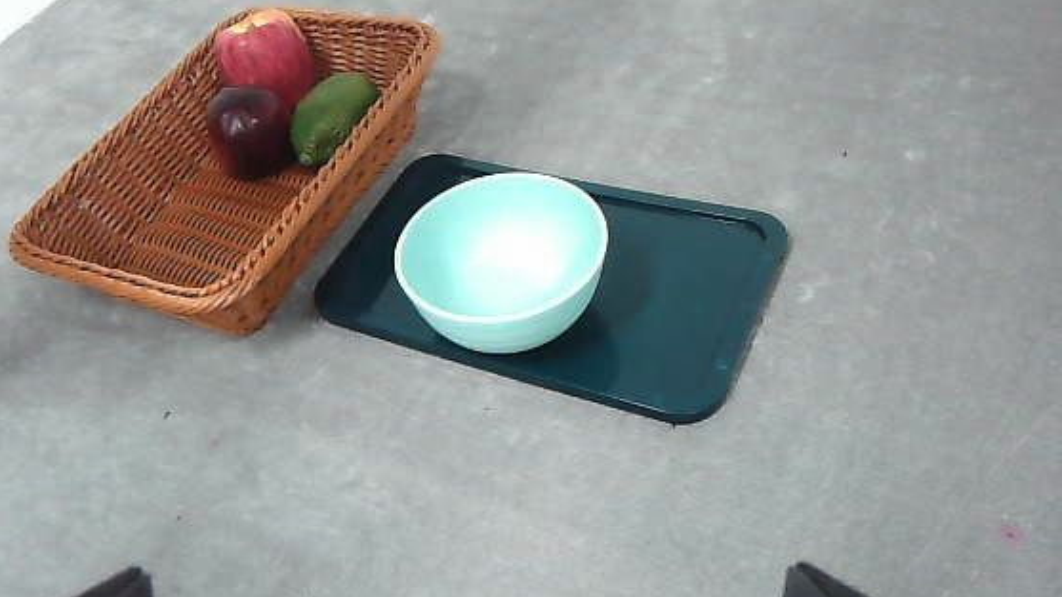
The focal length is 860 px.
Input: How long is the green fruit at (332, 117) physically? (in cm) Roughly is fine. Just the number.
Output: 8
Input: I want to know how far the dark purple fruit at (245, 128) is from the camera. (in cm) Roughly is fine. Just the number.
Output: 59
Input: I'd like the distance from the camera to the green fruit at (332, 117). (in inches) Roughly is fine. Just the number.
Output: 23
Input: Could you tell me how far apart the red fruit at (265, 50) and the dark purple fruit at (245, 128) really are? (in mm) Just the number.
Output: 71
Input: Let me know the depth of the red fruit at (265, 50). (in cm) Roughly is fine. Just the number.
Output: 62
